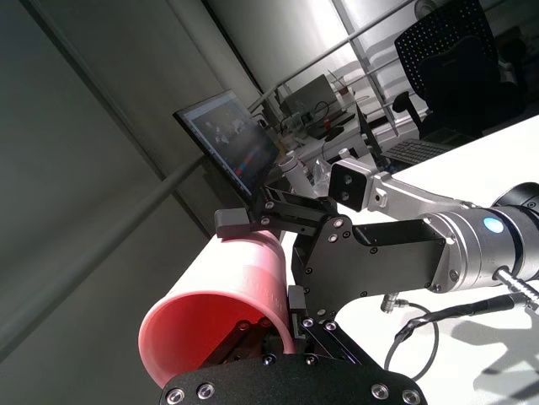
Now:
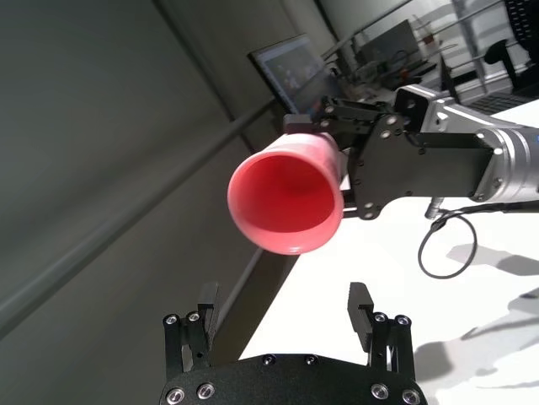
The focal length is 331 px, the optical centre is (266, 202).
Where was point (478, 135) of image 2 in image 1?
[425, 220]
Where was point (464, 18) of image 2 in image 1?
[370, 73]
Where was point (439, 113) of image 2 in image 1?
[377, 189]
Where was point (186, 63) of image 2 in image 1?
[108, 122]
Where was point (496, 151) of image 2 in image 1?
[448, 241]
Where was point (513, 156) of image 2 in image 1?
[465, 245]
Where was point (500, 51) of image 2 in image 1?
[405, 102]
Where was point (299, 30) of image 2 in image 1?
[224, 85]
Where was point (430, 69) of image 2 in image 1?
[350, 119]
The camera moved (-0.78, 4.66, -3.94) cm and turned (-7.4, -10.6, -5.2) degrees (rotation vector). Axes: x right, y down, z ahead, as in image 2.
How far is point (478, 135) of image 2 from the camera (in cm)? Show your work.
Match in image 1: (425, 220)
Lens distortion: small
With the camera's turn undone = (425, 220) rotated by (7.4, 10.6, 5.2) degrees = (508, 196)
Disparity in y = 196 - 135 = 61 px
Pixels from centre = 196 - 202 = -6 px
Depth = (focal length * move down - pixels from centre * move ahead) / disparity = (331 * 4.66 - (-6) * (-3.94)) / 61 = (1542.46 - 23.64) / 61 = 1518.82 / 61 = 24.9 cm
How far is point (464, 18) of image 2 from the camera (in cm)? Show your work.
Match in image 1: (370, 73)
Lens distortion: small
With the camera's turn undone = (370, 73) rotated by (7.4, 10.6, 5.2) degrees = (467, 21)
Disparity in x = 467 - 464 = 3 px, too small to triangulate
Depth ~ 248.3 cm
